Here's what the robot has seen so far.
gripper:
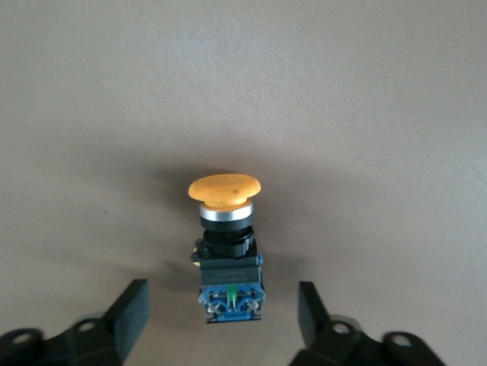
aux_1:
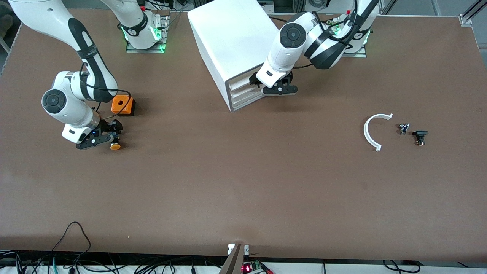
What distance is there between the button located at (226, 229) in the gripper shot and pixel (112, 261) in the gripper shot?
8.4 centimetres
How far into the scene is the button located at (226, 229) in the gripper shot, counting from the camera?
15.7 centimetres
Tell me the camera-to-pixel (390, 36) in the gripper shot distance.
16.8 centimetres
